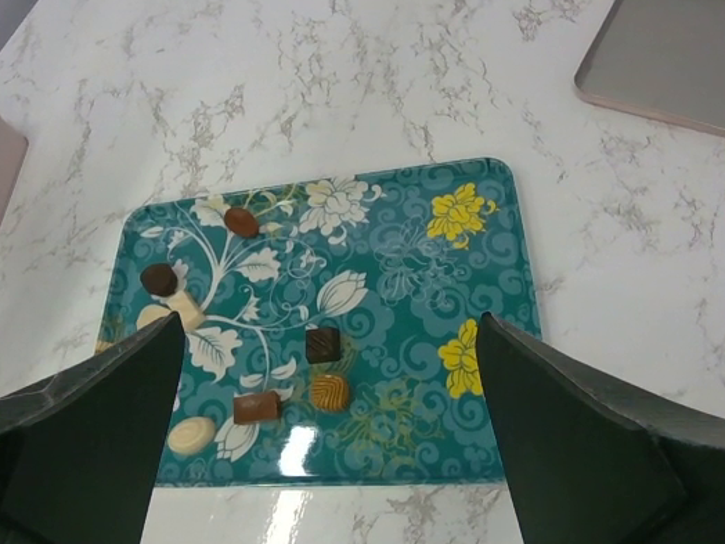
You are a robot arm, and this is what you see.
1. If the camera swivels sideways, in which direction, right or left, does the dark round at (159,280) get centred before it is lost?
Left
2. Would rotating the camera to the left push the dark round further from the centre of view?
No
